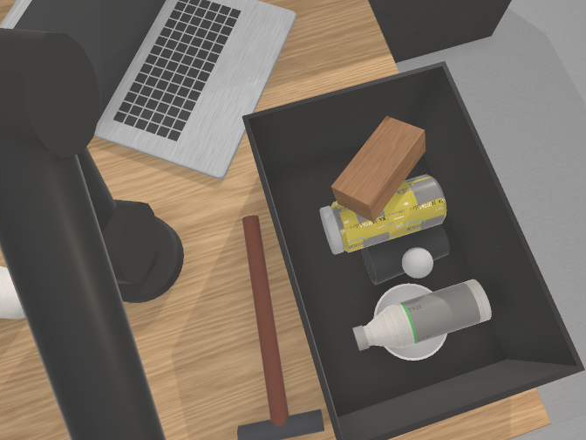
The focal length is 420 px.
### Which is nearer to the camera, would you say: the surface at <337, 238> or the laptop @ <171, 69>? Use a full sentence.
Weighing the surface at <337, 238> against the laptop @ <171, 69> for camera distance, the nearer is the surface at <337, 238>.

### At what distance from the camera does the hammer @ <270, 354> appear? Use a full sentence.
The hammer @ <270, 354> sits 57.3 centimeters from the camera.

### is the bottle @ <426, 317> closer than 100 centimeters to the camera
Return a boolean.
true

